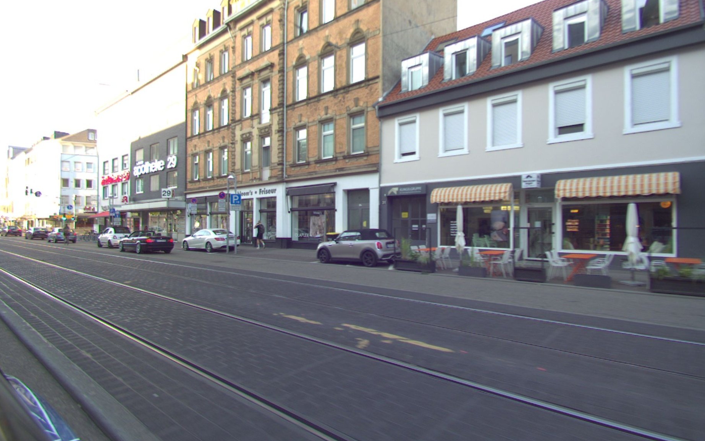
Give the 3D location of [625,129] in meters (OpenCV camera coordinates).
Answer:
(9.10, -2.96, 12.93)

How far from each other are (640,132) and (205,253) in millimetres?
21227

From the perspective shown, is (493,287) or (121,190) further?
(121,190)

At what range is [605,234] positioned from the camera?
17.6m

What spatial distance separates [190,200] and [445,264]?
2067 centimetres

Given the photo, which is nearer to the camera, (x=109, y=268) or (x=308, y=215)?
(x=109, y=268)

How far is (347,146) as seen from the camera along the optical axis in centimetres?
2099

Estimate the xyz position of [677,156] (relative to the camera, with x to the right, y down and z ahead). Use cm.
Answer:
(1007, -194, 1208)

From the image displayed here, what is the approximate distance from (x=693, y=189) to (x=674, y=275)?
478cm

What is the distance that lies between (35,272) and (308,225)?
1875 cm

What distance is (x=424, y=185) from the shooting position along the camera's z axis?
17707 mm

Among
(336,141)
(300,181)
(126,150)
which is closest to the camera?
(336,141)

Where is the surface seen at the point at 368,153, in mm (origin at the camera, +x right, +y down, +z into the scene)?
(852, -3395, 19963)

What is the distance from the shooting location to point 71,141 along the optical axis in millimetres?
69111

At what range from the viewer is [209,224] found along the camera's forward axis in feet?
101

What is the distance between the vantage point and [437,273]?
41.4 feet

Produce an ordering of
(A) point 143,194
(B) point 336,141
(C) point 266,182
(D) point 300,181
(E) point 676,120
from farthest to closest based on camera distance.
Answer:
1. (A) point 143,194
2. (C) point 266,182
3. (D) point 300,181
4. (B) point 336,141
5. (E) point 676,120

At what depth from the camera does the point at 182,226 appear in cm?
3365

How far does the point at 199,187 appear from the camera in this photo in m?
31.7

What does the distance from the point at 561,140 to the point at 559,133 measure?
14.4 inches

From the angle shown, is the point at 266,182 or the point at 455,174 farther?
the point at 266,182

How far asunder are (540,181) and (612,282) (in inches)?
227

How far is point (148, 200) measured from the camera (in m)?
38.5
